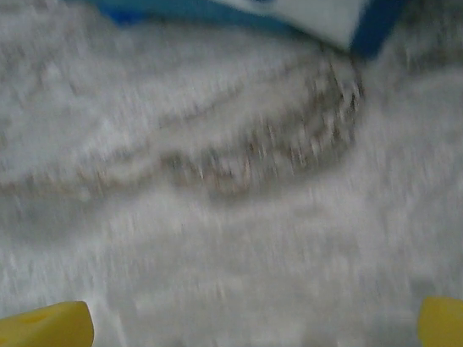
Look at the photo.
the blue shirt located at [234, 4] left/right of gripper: Left.
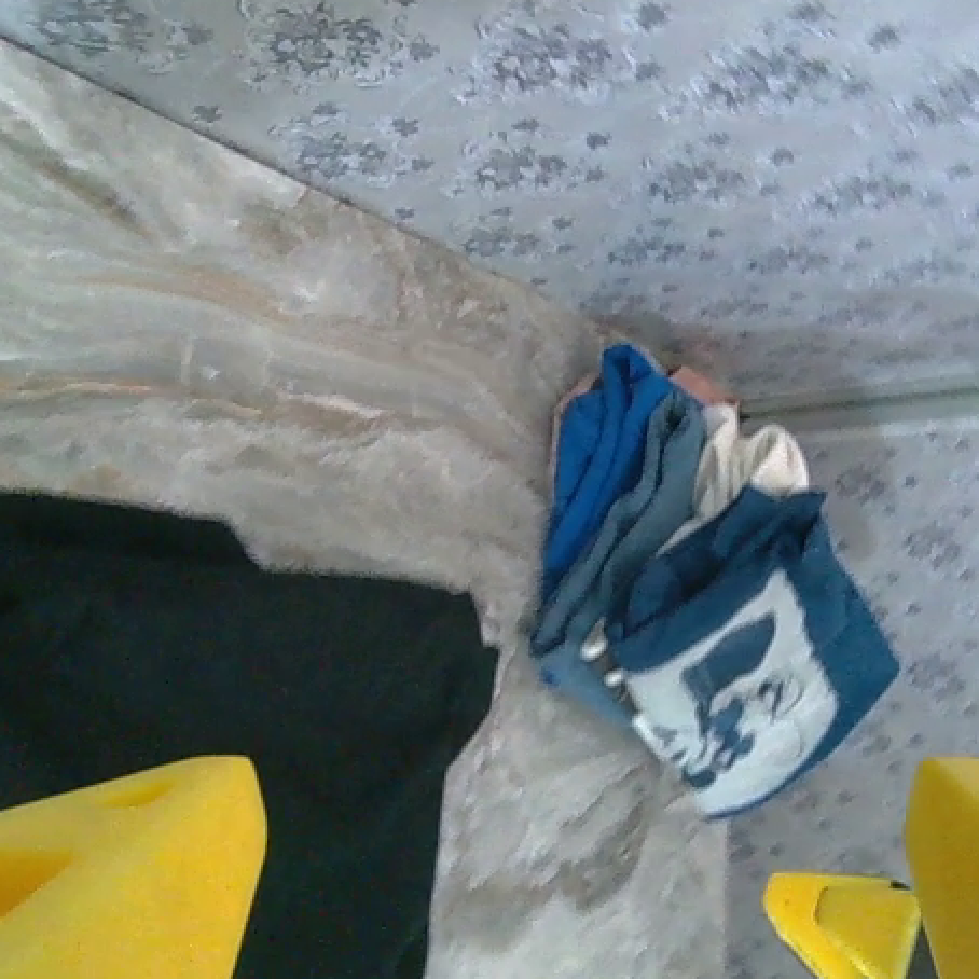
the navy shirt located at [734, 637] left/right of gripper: Right.
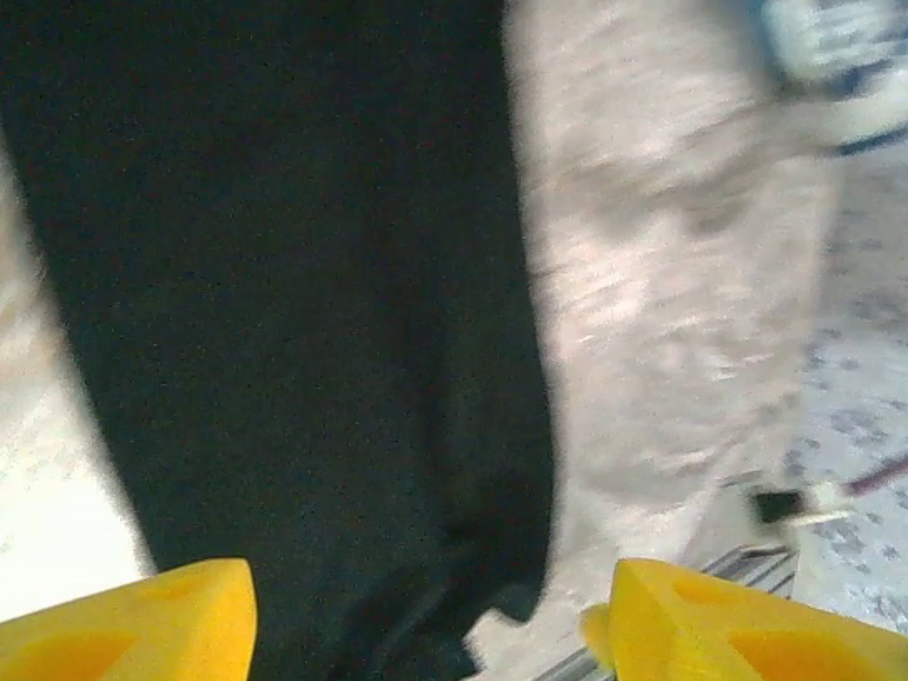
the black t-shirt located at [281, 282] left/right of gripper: Left.
